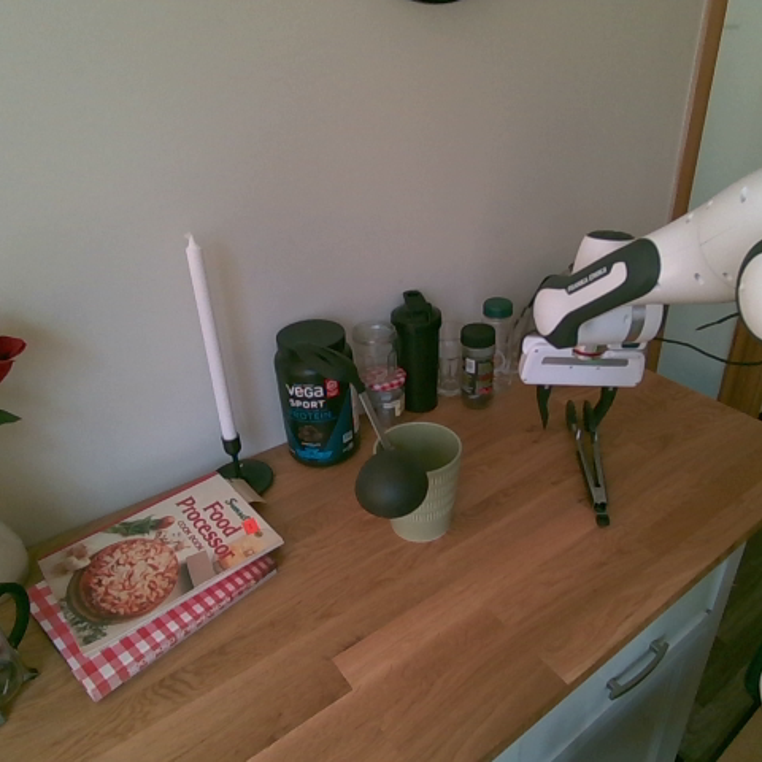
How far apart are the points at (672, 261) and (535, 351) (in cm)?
36.2
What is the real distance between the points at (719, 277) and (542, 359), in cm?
41.2
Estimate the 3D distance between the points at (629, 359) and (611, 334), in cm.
18.8
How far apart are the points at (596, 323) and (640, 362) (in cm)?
21.9
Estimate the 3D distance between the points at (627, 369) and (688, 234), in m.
0.41
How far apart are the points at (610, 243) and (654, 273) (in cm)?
22.9
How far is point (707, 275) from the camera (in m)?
0.62
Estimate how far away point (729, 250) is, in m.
0.57
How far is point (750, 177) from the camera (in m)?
0.56
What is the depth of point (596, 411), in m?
1.07
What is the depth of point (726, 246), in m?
0.57
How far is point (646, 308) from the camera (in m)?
0.82
